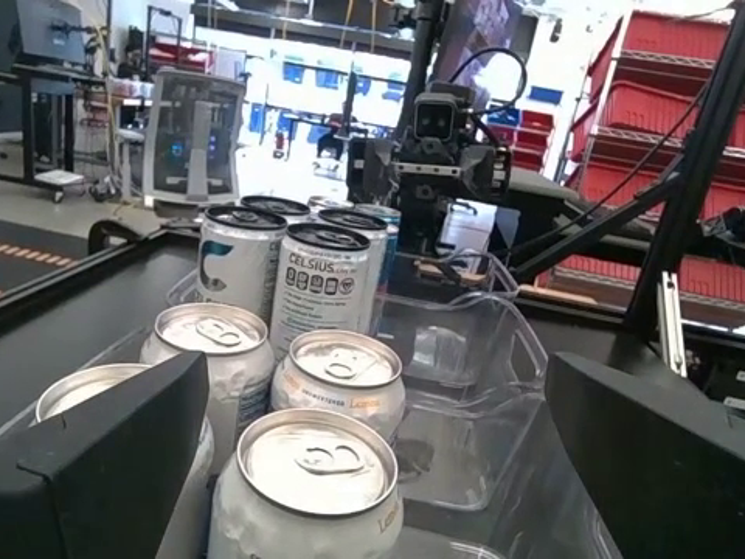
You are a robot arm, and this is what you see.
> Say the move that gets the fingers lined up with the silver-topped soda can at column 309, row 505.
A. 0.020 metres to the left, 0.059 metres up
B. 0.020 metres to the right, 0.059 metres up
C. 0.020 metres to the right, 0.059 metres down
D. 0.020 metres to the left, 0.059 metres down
D. 0.020 metres to the left, 0.059 metres down
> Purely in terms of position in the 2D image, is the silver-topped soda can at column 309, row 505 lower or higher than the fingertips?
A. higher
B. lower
B. lower
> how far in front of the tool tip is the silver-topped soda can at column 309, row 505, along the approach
0.023 metres
